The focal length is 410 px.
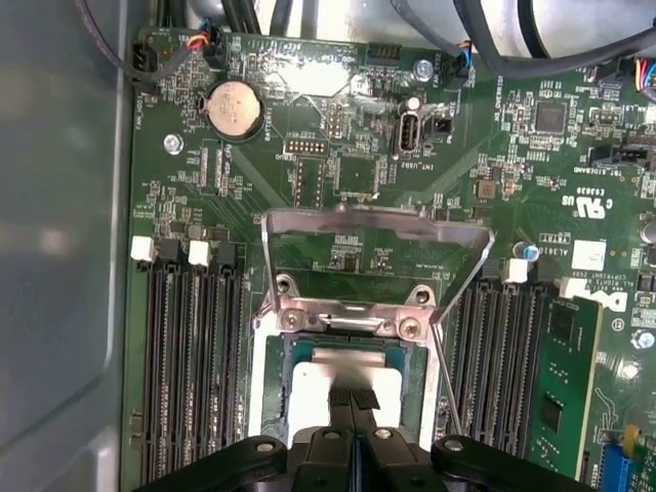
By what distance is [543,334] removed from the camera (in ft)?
0.53

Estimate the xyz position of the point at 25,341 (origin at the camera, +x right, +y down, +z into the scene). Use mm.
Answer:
(-85, 25, 113)

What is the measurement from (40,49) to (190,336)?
10.8cm

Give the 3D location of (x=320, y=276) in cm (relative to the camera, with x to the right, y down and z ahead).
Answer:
(-0.2, 1.0, 16.5)

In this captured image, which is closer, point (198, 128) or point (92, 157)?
point (92, 157)

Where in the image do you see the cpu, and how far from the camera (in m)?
(313, 387), 0.160 m

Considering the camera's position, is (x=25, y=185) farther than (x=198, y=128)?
No

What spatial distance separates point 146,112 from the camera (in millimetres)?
159

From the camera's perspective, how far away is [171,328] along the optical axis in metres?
0.16

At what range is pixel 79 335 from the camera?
0.14 meters

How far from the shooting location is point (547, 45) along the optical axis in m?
0.17

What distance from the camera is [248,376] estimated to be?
0.17m

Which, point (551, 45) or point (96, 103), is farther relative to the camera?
point (551, 45)

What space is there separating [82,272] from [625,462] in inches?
8.67

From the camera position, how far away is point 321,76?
159mm

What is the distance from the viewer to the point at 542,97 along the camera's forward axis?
16.0cm

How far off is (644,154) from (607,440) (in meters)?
0.12

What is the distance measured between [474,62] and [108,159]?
0.14 metres

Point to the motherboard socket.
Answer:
[288, 381]
